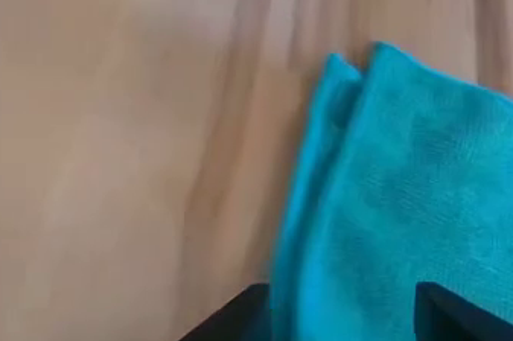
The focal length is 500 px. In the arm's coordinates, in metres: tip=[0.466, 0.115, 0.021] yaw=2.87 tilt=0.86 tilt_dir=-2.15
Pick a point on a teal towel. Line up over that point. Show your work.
Teal towel: at (451, 195)
Where the gripper would land: (307, 327)
Gap right in the picture ≈ 0.051 m
Gap up in the picture ≈ 0.048 m
Picture right, in the arm's axes = (cos(yaw), sin(yaw)) = (cos(2.87), sin(2.87)) = (-0.963, 0.268)
Picture up, in the arm's axes = (-sin(yaw), cos(yaw)) = (-0.268, -0.963)
Move = gap right × picture right + gap up × picture up = 0.051 × (-0.963, 0.268) + 0.048 × (-0.268, -0.963) = (-0.062, -0.033) m
Goal = tip + move = (0.466, 0.115) + (-0.062, -0.033) = (0.404, 0.082) m
Length of the move = √((-0.062)² + (-0.033)²) = 0.070 m
Lined up before the move (within 0.02 m)? 0.070 ≥ 0.02, so no
